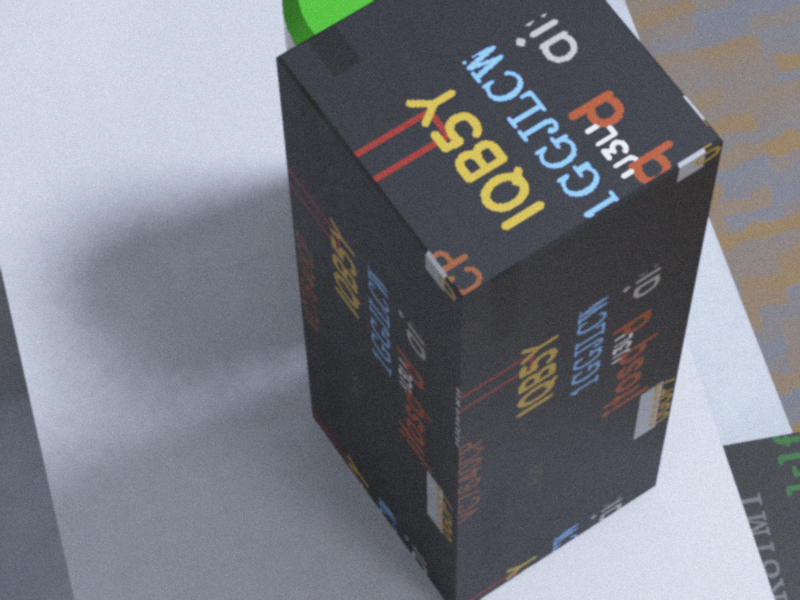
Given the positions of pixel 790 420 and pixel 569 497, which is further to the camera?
pixel 790 420

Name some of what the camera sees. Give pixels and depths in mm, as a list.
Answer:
- box [493, 266]: 563 mm

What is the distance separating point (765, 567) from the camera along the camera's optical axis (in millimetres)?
1079

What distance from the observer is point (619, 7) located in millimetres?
1237

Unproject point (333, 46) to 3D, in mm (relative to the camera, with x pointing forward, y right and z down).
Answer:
(587, -14, -55)

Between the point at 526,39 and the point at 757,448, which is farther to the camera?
the point at 757,448

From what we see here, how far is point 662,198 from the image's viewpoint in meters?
0.58

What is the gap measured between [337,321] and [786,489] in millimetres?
461

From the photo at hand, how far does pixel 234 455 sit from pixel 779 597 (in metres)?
0.38

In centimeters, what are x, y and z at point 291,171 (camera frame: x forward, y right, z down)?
(63.0, -2.5, -3.0)

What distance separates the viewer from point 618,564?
2.440ft

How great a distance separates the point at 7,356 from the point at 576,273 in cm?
57.6

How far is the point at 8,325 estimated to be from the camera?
43.43 inches

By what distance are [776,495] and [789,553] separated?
0.99 inches

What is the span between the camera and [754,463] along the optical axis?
1.10m

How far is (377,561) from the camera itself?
0.74m

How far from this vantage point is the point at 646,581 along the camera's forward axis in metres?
0.74
